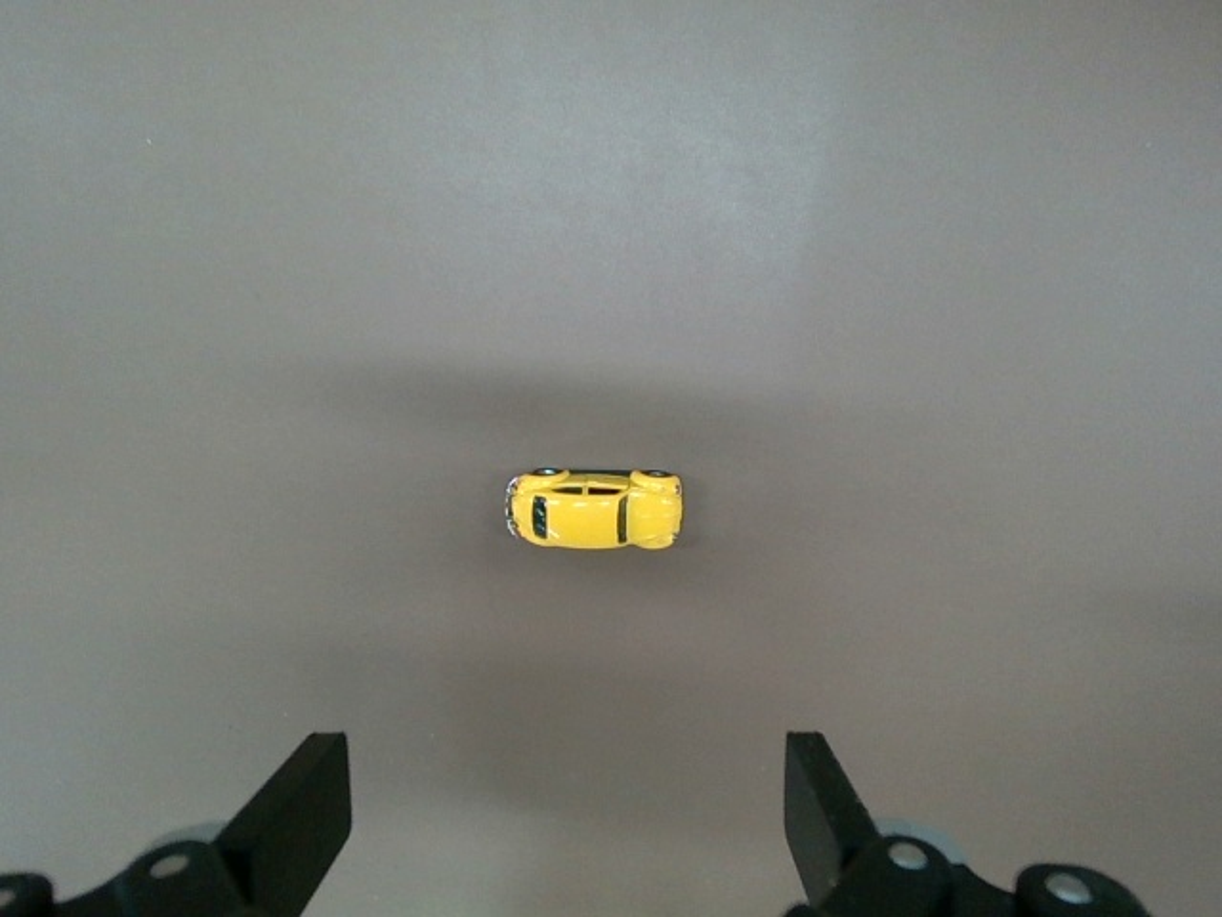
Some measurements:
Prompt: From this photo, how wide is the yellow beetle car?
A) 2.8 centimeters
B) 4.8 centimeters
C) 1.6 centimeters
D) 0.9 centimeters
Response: B

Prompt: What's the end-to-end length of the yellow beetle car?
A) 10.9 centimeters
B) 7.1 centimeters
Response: A

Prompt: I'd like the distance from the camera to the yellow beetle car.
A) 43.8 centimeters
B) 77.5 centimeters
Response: A

